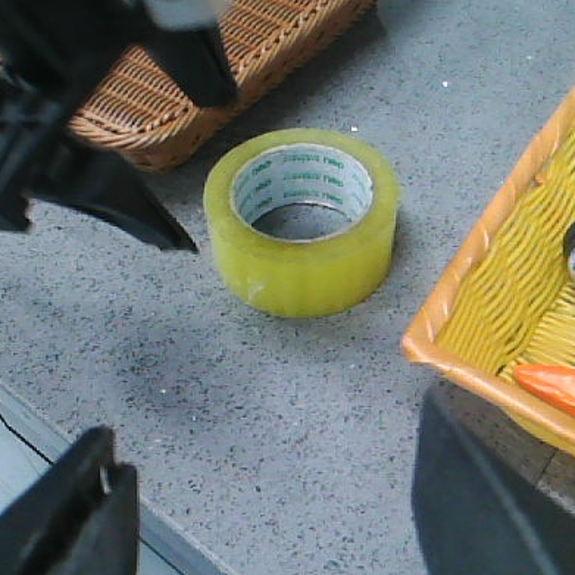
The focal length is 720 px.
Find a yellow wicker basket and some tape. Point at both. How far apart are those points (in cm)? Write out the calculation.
Yellow wicker basket: at (503, 308), depth ≈ 36.4 cm
Tape: at (313, 277), depth ≈ 38.5 cm
Offset across the image ≈ 9.4 cm
Depth offset = 38.5 − 36.4 = 2.1 cm
Straight-line distance = √(offset across the image² + depth offset²) = √(9.4² + 2.1²) = 9.6 cm
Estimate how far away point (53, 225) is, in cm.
47.4
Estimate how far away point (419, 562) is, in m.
0.32
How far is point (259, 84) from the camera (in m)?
0.49
